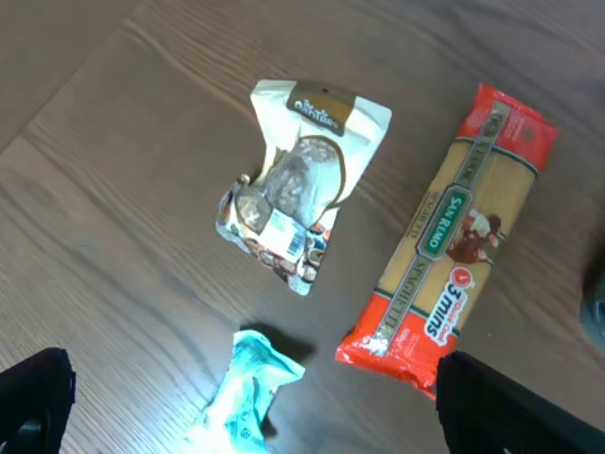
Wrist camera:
Were the wrist camera rolled upside down about its lens axis, would the teal packet at (223, 433) show up to the left or right of the red spaghetti packet at (403, 336)?

Right.

To bring the red spaghetti packet at (403, 336) horizontally closer to the teal packet at (223, 433), is moving it leftward in the image the wrong way?

No.

